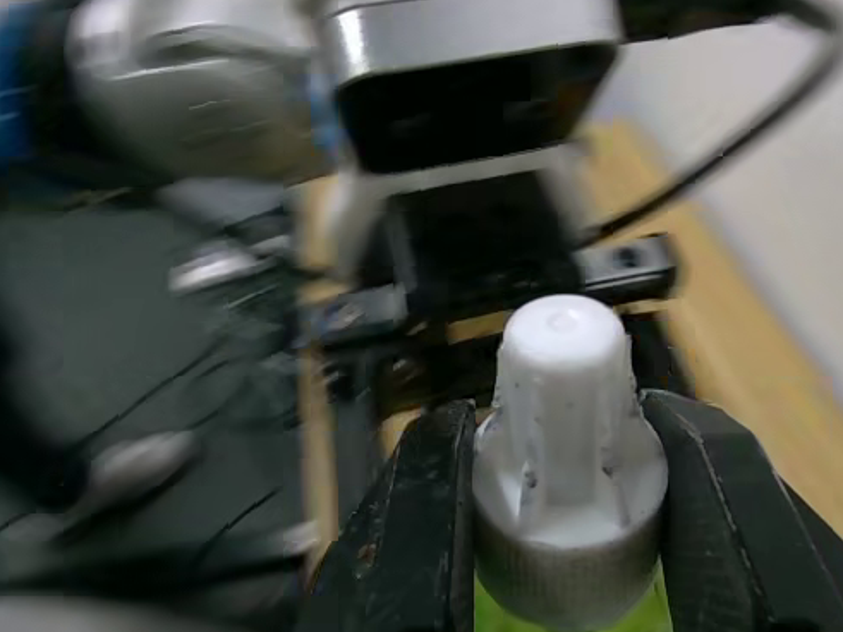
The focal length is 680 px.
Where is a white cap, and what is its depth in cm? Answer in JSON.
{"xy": [569, 473], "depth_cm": 7.7}
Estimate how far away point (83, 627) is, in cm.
34.4
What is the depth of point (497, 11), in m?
0.094
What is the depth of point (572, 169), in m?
0.148
